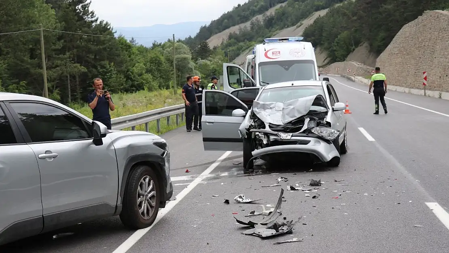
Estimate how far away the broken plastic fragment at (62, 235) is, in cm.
592.2
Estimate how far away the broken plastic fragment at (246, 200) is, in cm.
746.3
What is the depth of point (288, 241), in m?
5.434
